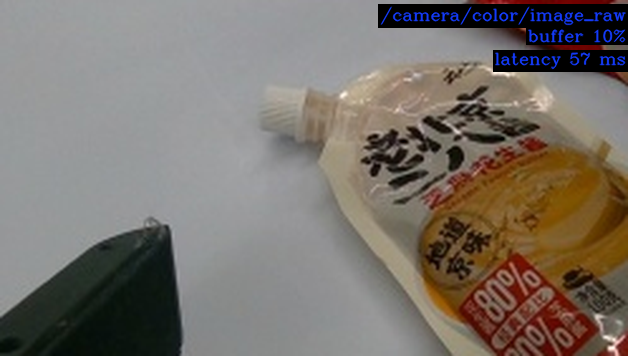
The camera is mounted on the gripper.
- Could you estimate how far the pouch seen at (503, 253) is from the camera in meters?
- Roughly 0.145 m.
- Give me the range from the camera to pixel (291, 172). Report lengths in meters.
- Roughly 0.206 m.
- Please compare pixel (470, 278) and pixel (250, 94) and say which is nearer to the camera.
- Pixel (470, 278).
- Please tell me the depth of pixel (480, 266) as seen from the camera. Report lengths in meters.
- Roughly 0.146 m.
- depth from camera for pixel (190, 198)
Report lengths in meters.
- Roughly 0.209 m.
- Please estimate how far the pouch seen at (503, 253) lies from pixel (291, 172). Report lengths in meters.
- Roughly 0.089 m.
